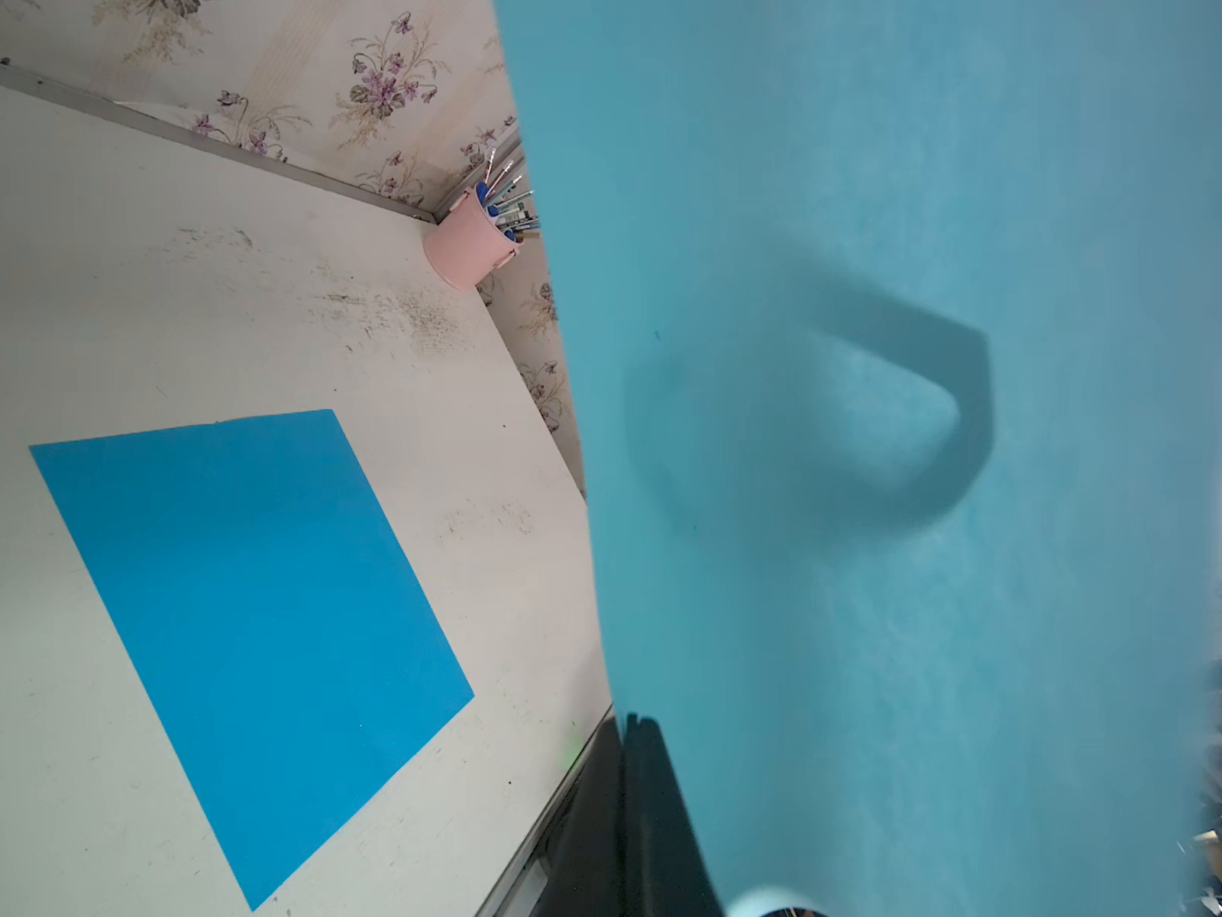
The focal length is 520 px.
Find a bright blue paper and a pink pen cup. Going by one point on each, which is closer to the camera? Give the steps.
Bright blue paper: pixel (230, 529), depth ≈ 38.7 cm
Pink pen cup: pixel (469, 246), depth ≈ 74.5 cm
Comparison: 38.7 < 74.5
Answer: bright blue paper
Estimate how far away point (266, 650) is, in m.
0.37
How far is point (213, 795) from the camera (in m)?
0.32
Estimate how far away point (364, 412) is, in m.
0.54
